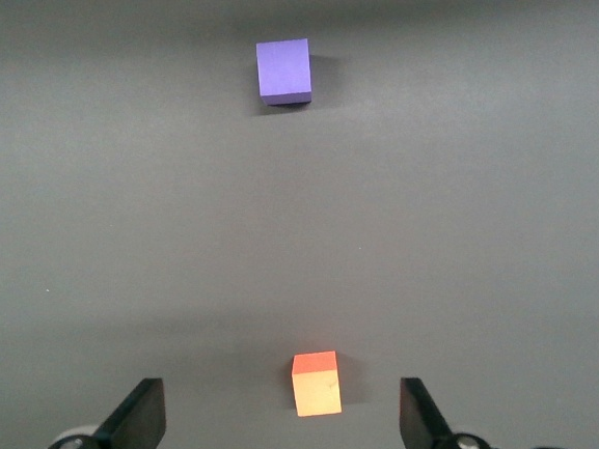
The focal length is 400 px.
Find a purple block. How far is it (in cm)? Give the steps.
Location: (283, 71)
Edges: (258, 75), (311, 70)
Size in the image = sqrt((311 - 258)^2 + (75 - 70)^2) = 53 px
Actual size: about 6.3 cm
Distance = focal length * actual size / size in the image = 400 * 6.3 / 53 = 47.5 cm
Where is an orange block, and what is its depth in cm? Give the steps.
Location: (317, 385)
Edges: (312, 352), (319, 415)
Size in the image = sqrt((319 - 312)^2 + (415 - 352)^2) = 63 px
Actual size: about 8.6 cm
Distance = focal length * actual size / size in the image = 400 * 8.6 / 63 = 54.6 cm
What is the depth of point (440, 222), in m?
0.555
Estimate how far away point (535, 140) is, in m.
0.531
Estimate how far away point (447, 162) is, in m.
0.541
